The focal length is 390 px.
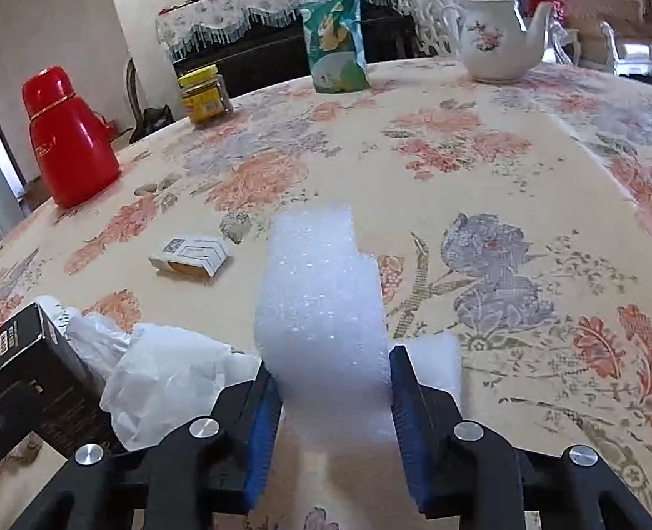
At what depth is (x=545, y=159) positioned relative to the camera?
306mm

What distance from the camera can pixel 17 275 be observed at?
395 mm

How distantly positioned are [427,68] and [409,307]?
64.9cm

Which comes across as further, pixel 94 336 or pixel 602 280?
pixel 602 280

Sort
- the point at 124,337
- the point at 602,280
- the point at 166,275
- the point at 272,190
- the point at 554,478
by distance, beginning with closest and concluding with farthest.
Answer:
the point at 554,478
the point at 124,337
the point at 602,280
the point at 166,275
the point at 272,190

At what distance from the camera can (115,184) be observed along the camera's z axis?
1.807 ft

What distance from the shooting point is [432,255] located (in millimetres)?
241

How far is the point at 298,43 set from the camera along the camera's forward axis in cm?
203.3

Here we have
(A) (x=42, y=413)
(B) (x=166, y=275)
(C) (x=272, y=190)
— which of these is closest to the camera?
(A) (x=42, y=413)

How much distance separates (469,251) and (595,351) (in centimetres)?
10.6

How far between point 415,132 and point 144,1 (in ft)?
8.411

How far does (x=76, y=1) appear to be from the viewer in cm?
247.7

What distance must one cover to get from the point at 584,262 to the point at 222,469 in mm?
227

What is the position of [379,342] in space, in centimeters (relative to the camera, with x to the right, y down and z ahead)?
(1.5, 2.1, 10.4)

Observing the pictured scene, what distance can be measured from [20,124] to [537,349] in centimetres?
455.4

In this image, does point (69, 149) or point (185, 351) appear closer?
point (185, 351)

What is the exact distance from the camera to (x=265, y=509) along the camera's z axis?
13.7 centimetres

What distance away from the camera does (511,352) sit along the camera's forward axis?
0.169 meters

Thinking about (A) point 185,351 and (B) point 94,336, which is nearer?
(A) point 185,351

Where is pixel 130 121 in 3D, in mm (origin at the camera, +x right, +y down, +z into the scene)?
(-1985, -1441, 3345)

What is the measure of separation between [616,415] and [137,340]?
0.209 meters

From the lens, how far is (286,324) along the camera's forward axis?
0.352ft

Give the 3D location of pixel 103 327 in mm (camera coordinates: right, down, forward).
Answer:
(-108, 30, 163)
